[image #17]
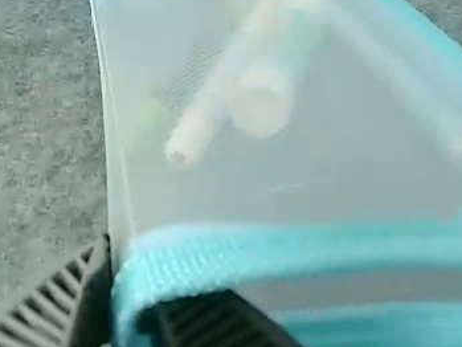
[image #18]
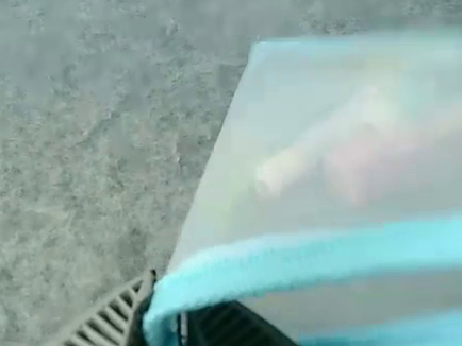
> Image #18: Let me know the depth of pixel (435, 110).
24.4 cm.
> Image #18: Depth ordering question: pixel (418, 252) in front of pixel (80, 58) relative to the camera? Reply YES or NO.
YES.
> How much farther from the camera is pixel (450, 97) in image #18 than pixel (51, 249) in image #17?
4.3 cm.
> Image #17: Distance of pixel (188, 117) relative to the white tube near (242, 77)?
2.8 cm.
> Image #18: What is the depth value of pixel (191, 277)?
10.8 cm.
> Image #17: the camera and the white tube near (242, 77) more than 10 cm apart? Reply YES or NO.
YES.
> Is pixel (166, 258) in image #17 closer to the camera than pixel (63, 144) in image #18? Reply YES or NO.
YES.
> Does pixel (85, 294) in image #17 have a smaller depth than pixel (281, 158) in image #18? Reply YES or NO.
YES.
